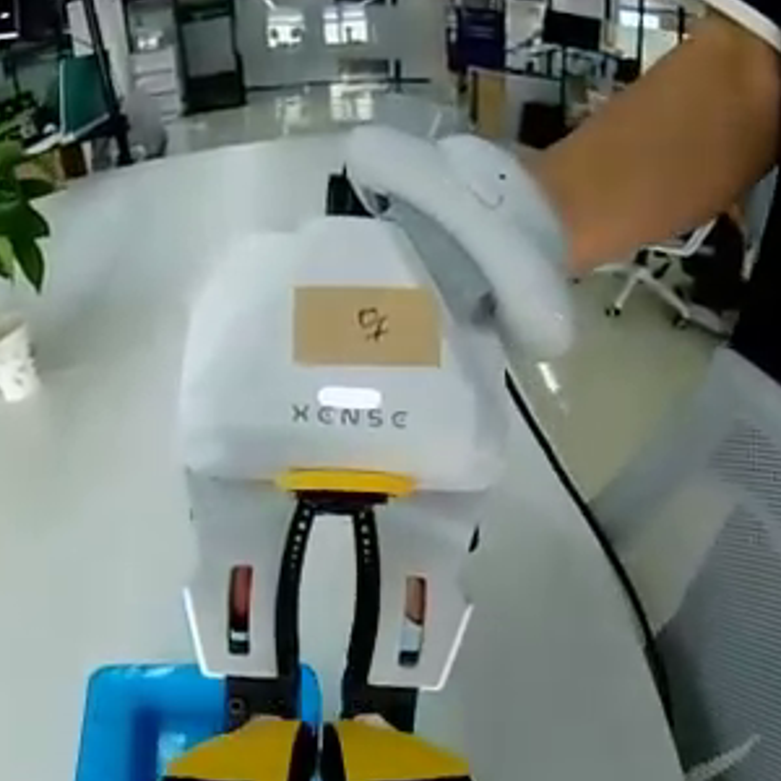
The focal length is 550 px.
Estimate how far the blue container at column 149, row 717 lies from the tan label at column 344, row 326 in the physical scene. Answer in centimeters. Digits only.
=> 27.9
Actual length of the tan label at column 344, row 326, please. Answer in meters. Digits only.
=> 0.025
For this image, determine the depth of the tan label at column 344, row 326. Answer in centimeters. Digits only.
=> 9.4
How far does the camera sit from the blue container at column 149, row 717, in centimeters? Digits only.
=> 29.2
